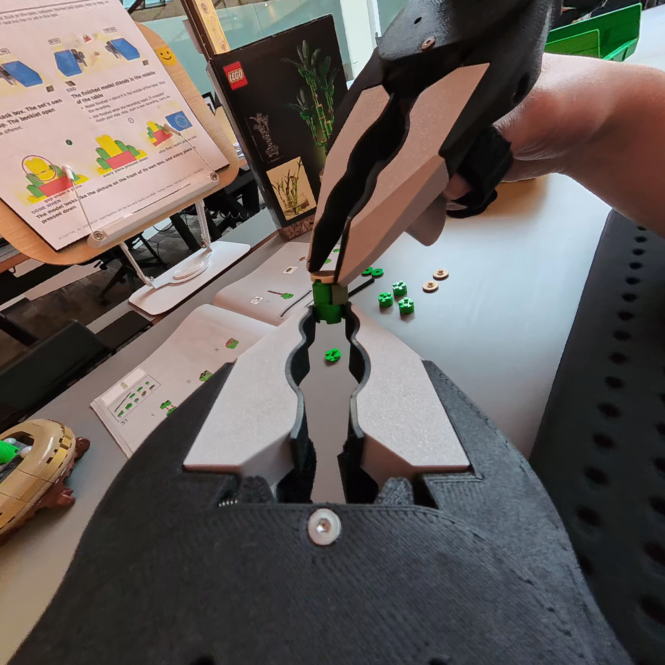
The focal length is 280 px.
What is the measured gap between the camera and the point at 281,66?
0.402 meters

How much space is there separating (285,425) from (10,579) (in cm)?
32.3

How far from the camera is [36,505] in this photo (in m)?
0.232

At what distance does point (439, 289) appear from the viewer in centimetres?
31.5

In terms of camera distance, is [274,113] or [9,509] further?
[274,113]

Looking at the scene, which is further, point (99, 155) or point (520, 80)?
point (99, 155)

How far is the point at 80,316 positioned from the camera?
8.228ft

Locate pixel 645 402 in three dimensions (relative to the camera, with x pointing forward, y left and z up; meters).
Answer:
(0.162, -0.181, -0.040)

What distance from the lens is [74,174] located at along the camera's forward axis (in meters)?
0.364

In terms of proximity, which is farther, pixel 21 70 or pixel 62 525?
pixel 21 70

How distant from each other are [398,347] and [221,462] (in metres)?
0.067

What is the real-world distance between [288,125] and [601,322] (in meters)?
0.480

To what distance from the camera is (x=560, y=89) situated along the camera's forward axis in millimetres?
137

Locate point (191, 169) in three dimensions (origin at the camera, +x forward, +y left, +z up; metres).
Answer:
(0.441, 0.224, 0.257)

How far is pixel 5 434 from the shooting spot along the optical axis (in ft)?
0.860

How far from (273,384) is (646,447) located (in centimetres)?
19.8

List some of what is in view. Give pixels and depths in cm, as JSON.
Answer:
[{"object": "grey table", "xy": [504, 287], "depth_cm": 28.7}, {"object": "black axle", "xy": [360, 287], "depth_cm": 35.4}, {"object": "plate", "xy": [322, 276], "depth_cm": 13.3}]

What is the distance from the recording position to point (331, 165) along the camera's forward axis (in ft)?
0.476
